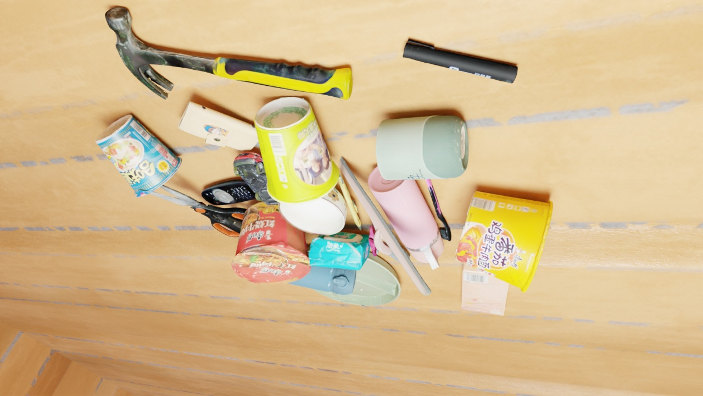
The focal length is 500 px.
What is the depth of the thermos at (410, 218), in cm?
79.5
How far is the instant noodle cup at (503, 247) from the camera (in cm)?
73.8
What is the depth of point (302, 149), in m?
0.659
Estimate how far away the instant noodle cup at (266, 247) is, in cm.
90.7
